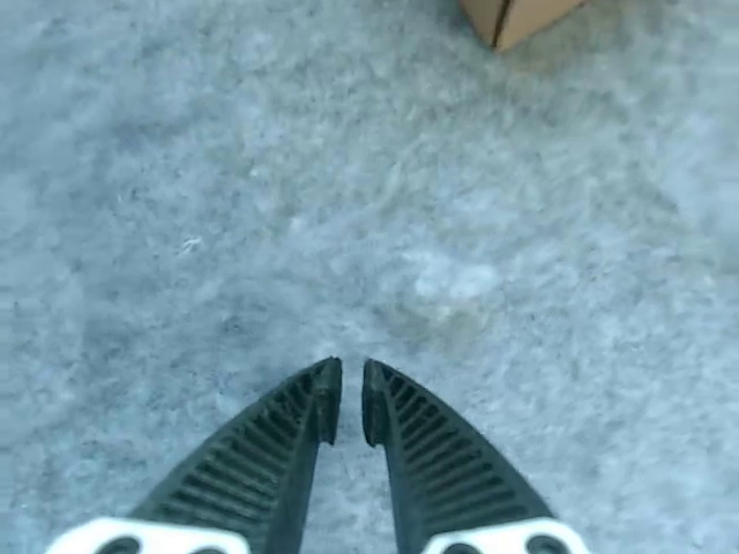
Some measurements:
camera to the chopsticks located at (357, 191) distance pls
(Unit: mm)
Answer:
I can't tell, because I don't see any chopsticks.
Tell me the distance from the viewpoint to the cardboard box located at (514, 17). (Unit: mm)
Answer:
Roughly 137 mm.
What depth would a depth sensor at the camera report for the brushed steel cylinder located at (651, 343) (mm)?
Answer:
I can't tell, because I don't see any brushed steel cylinder.
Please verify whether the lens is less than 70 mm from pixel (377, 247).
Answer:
No.
